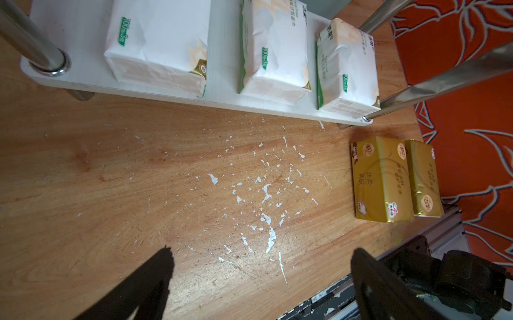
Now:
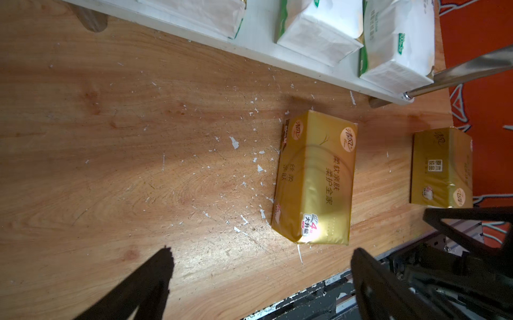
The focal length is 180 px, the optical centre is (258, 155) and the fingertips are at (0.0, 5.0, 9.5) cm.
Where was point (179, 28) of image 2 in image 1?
[154, 95]
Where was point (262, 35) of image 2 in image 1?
[227, 89]
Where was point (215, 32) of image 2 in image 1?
[185, 94]
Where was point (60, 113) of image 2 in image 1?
[54, 175]
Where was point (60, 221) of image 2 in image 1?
[56, 273]
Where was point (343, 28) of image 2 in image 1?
[291, 81]
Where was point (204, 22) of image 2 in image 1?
[174, 89]
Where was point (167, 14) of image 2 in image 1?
[143, 87]
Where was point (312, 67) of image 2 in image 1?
[274, 108]
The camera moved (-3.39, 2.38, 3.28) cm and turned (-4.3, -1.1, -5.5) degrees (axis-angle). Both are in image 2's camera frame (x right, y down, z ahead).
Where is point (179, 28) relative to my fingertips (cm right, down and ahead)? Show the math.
Match in image 1: (154, 95)
Lens distortion: small, but non-square pixels can throw off triangulation
Estimated depth ≈ 17.9 cm
Right of the camera ≈ -7.9 cm
Down from the camera ≈ -11.9 cm
Offset = (right, down, depth) - fingertips = (-7.9, -11.9, 17.9) - (0.0, 5.0, 9.5) = (-7.9, -16.9, 8.4) cm
Would closing now pinch that exact spot? no
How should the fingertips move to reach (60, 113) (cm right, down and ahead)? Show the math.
Match in image 1: (54, 175)
Lens distortion: small, but non-square pixels can throw off triangulation
Estimated depth ≈ 18.7 cm
Right of the camera ≈ -20.7 cm
Down from the camera ≈ -4.1 cm
Offset = (right, down, depth) - fingertips = (-20.7, -4.1, 18.7) - (0.0, 5.0, 9.5) = (-20.7, -9.1, 9.2) cm
Would closing now pinch that exact spot? no
